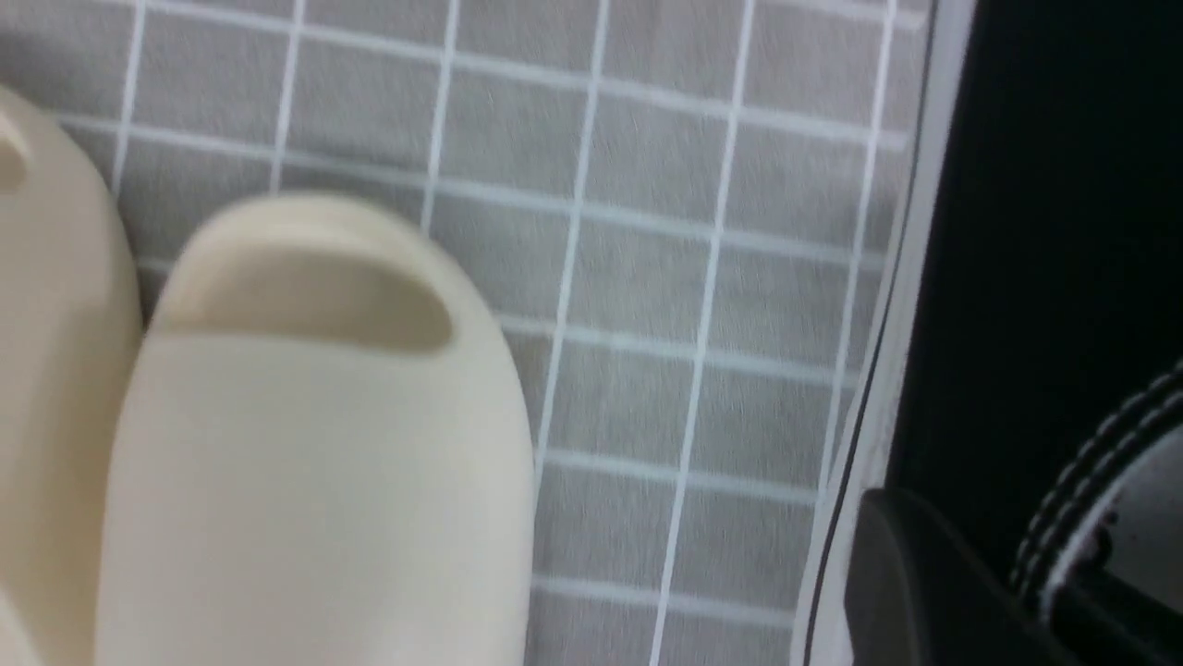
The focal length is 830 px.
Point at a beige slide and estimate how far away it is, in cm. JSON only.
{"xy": [318, 533], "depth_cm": 20.3}
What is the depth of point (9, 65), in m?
0.27
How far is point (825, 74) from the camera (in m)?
0.29
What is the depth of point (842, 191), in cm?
29.3
